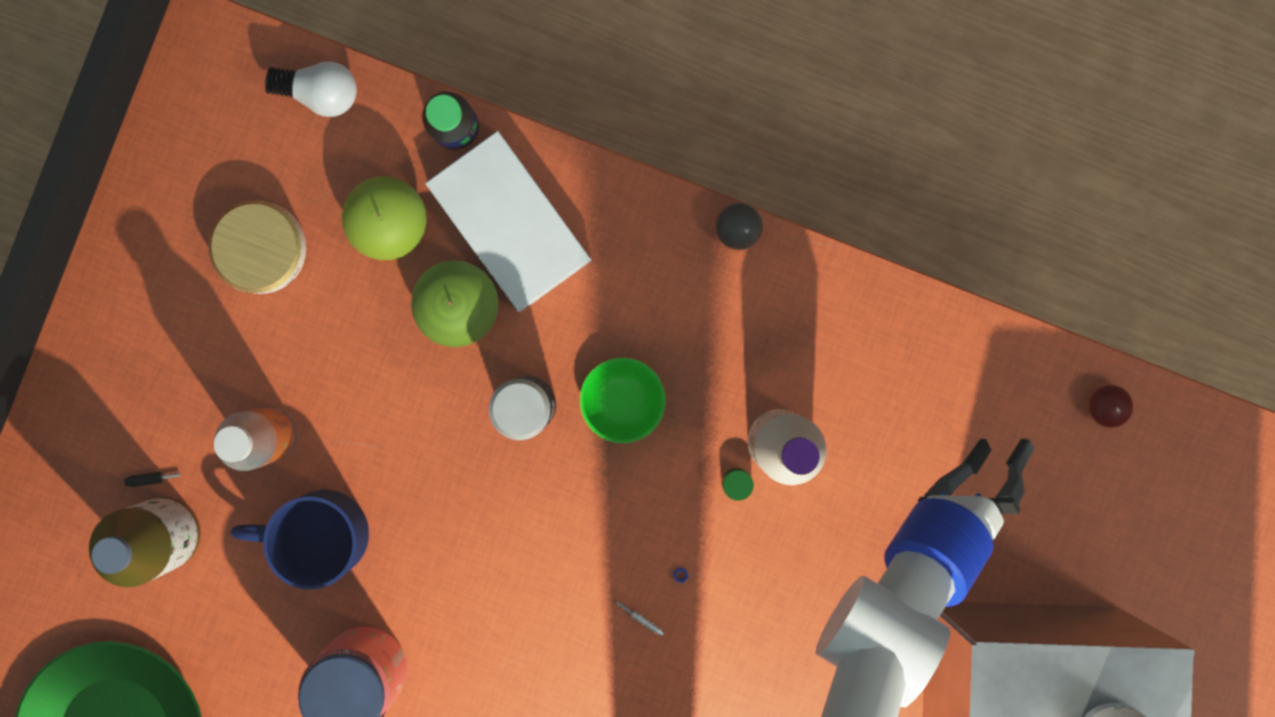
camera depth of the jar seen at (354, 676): 1.62 m
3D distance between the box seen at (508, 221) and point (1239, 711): 0.82 m
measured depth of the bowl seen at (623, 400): 1.76 m
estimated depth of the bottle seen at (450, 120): 1.66 m
